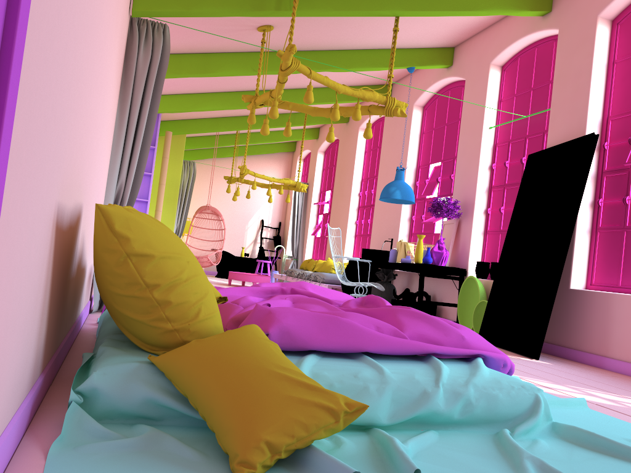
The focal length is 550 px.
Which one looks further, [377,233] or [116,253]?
[377,233]

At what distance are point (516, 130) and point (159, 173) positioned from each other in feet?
24.7

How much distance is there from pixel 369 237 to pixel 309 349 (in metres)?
8.44

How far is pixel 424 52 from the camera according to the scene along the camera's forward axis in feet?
26.4

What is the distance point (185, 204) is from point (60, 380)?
36.1 feet

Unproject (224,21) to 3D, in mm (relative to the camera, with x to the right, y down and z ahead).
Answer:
(-1002, -2444, 6024)

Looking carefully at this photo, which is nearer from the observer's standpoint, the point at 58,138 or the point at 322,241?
the point at 58,138

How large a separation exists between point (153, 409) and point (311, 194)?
12.1m

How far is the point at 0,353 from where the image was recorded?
125 cm

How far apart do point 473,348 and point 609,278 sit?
3172 mm

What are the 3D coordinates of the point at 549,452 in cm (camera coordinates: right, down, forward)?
(93, 84, 218)

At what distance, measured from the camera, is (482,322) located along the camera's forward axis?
619 centimetres

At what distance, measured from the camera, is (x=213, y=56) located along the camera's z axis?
7037 millimetres

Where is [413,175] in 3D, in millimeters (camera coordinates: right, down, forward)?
(1663, -1134, 9245)

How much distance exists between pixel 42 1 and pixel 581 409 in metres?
3.17

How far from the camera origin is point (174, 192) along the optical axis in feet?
38.6

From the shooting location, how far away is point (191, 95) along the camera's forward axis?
8.94m

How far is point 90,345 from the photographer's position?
325 cm

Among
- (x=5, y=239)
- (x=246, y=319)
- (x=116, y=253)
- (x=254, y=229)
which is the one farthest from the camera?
(x=254, y=229)

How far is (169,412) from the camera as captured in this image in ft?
6.40

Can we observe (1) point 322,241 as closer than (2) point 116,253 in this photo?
No

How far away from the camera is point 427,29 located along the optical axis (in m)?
7.22

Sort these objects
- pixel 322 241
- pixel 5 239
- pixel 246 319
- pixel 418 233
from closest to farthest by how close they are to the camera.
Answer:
pixel 5 239 → pixel 246 319 → pixel 418 233 → pixel 322 241
